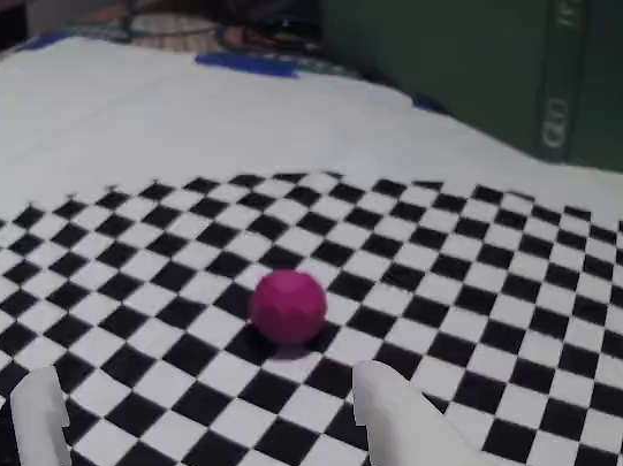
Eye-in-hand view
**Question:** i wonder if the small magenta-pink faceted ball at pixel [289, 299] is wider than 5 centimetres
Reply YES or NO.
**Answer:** NO

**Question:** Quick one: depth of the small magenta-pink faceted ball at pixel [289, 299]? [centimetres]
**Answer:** 26.2 centimetres

